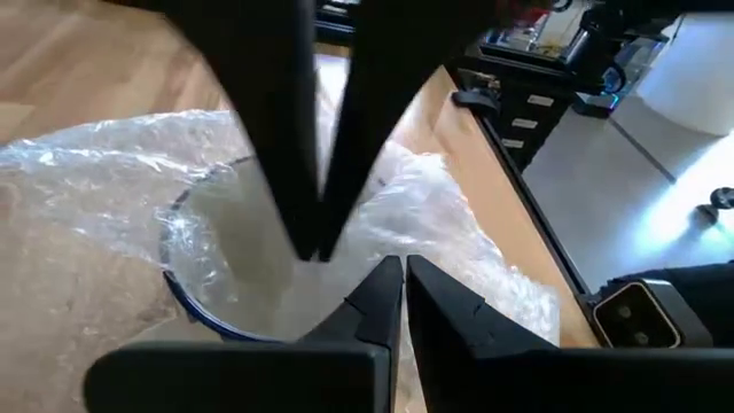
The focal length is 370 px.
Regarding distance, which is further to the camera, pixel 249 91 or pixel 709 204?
pixel 709 204

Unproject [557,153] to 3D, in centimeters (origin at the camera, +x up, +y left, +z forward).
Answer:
(33.2, -107.6, 211.8)

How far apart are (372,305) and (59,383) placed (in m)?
0.183

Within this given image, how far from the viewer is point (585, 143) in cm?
228.3

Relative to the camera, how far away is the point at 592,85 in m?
0.617

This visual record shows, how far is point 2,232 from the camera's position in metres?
0.214

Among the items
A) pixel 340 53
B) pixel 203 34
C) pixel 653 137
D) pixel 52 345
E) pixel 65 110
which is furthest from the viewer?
pixel 653 137

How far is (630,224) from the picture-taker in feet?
5.839

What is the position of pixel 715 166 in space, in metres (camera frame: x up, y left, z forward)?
(0.295, -2.304, 2.454)

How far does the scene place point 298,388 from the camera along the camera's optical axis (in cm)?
3.6

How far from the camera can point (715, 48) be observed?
8.436 ft

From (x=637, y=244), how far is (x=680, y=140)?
157.9 cm

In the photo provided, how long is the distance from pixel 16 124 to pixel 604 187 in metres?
2.269

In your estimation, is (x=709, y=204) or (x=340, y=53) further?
(x=709, y=204)

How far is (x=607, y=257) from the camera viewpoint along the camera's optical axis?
156.2cm

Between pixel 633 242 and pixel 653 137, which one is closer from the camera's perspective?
pixel 633 242

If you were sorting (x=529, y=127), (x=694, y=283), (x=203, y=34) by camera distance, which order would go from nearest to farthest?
1. (x=203, y=34)
2. (x=694, y=283)
3. (x=529, y=127)

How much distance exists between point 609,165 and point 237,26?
253.8cm

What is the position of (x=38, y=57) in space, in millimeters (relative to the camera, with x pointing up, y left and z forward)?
(141, 306, 339)

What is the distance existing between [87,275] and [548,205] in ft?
5.959

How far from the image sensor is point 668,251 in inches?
66.63

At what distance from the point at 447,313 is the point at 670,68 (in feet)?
12.260

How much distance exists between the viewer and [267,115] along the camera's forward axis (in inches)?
3.40
